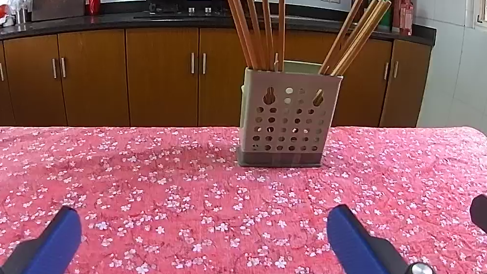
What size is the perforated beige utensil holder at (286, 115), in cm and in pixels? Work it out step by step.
Real size ≈ 15.6 cm
Edges: (284, 166), (294, 61)
Size in the image = √((294 − 284)² + (166 − 61)²) = 105 px
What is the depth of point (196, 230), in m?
0.31
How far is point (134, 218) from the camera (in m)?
0.32
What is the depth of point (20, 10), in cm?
175.7
